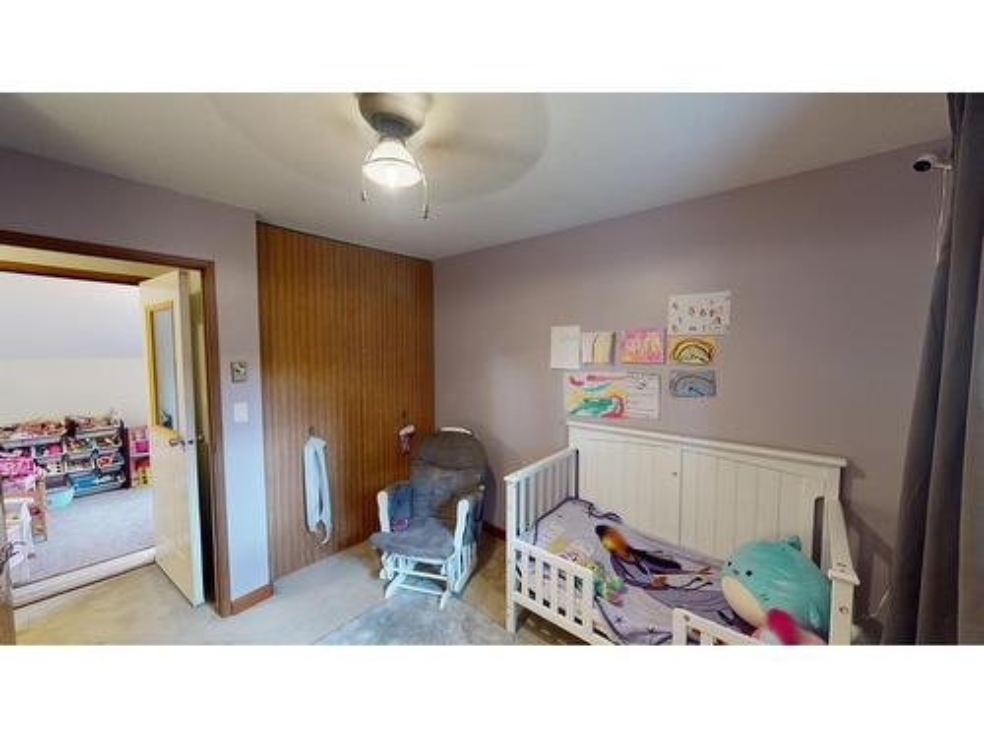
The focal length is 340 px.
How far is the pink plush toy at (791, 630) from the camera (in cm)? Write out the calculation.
Opposite edges: (755, 632), (825, 643)
Actual size ≈ 24.5 cm
Size in the image = √((825 − 755)² + (643 − 632)²) = 71 px
Distance = focal length × actual size ÷ size in the image = 340 × 24.5 ÷ 71 = 117.3 cm
